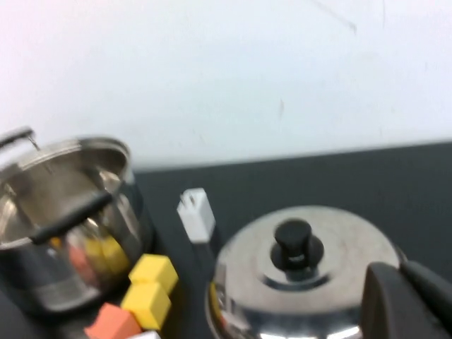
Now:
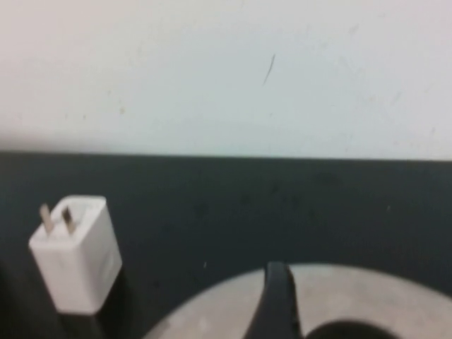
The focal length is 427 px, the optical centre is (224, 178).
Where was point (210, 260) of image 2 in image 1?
[257, 215]
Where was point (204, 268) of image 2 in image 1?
[254, 218]
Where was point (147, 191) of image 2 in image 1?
[223, 184]
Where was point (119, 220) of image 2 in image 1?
[210, 201]
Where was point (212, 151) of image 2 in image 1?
[256, 156]
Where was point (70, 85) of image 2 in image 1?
[173, 129]
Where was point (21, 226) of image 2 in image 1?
[163, 208]
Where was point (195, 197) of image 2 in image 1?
[248, 184]
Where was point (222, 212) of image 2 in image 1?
[262, 191]
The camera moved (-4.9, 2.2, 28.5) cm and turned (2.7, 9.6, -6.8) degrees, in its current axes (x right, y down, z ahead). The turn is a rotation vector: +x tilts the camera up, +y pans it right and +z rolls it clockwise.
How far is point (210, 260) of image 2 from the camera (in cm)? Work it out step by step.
In image 1: (257, 215)
Lens distortion: small
Corrected for the turn = (257, 215) rotated by (-2.7, -9.6, 6.8) degrees = (180, 235)
Parallax in x = 180 − 210 = -30 px
Pixels from centre = 180 − 224 = -44 px
Depth = (focal length × move right − pixels from centre × move ahead) / parallax = (427 × (-4.9) − (-44) × 28.5) / (-30) = (-2092.3 − (-1254)) / (-30) = -838.3 / (-30) = 27.9 cm
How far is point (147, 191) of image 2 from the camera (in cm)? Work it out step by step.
In image 1: (223, 184)
Lens distortion: small
Corrected for the turn = (223, 184) rotated by (-2.7, -9.6, 6.8) degrees = (149, 200)
Parallax in y = 200 − 191 = 9 px, too small to triangulate
Depth ≈ 35.0 cm
